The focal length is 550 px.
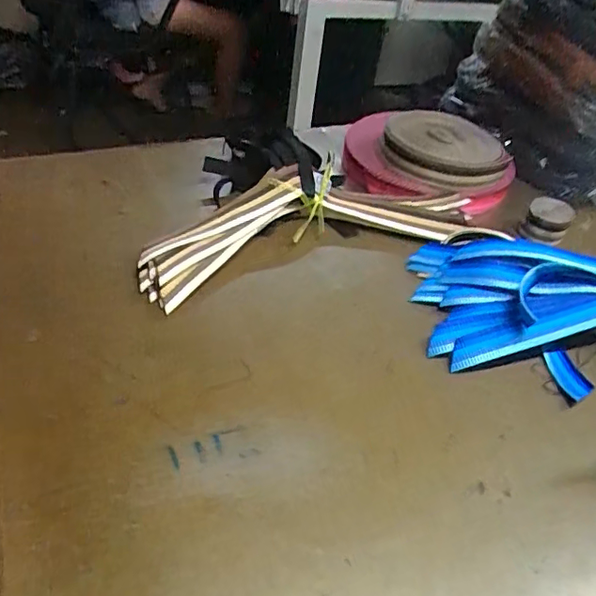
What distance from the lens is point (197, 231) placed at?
49.3 cm

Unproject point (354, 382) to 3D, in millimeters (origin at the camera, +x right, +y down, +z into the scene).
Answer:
(43, 64, 416)

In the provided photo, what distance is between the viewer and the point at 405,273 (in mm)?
524

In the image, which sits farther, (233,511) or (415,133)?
(415,133)

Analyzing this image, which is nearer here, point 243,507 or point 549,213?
point 243,507

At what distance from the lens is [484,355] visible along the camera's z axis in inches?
17.06

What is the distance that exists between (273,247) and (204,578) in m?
0.304

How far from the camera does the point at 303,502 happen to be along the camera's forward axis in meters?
0.336

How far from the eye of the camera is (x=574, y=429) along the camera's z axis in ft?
1.340

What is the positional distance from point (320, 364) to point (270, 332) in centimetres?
4.9

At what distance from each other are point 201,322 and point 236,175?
21.3 cm

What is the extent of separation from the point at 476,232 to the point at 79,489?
0.396 meters

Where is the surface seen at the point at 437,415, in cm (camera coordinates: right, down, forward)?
(10.2, 8.6, 40.1)

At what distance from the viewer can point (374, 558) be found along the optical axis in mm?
317

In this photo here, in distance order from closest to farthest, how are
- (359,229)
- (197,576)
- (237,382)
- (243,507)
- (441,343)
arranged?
(197,576)
(243,507)
(237,382)
(441,343)
(359,229)

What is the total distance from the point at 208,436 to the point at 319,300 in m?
0.162

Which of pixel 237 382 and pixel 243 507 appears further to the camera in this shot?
pixel 237 382

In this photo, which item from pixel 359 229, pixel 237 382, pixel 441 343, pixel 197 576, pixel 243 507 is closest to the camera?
pixel 197 576

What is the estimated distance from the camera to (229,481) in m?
0.342

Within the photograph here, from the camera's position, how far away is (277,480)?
13.63 inches

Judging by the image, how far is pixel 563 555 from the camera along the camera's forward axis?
0.333 metres

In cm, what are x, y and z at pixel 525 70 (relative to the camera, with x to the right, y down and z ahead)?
(28.6, -28.6, 68.8)

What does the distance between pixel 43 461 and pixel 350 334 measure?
0.789 ft
